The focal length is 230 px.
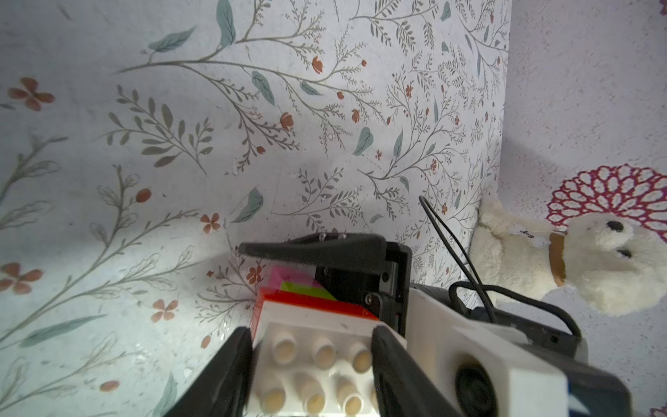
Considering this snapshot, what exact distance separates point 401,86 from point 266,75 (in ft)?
0.552

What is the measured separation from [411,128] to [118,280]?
300 millimetres

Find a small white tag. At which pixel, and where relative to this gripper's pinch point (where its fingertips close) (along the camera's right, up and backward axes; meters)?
(524, 230), offset (0.366, 0.010, -0.315)

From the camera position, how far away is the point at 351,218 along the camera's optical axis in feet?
0.762

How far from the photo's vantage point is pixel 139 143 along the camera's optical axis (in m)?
0.122

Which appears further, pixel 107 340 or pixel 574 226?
pixel 574 226

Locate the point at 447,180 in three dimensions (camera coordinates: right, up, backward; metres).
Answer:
(0.202, 0.039, -0.361)

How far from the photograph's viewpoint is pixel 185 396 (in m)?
0.062

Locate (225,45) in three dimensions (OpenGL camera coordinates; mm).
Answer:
(-56, 94, -145)

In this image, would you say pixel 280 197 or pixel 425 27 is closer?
pixel 280 197

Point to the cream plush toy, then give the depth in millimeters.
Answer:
(504, 263), 414 millimeters

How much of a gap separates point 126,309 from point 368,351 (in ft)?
0.408

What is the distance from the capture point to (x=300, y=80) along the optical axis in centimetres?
18.1

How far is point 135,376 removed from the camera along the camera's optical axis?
12.8cm

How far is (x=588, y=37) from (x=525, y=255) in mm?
398

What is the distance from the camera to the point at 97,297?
115mm

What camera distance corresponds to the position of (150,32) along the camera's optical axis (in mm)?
121

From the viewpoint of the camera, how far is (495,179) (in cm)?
51.1

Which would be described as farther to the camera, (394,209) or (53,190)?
(394,209)
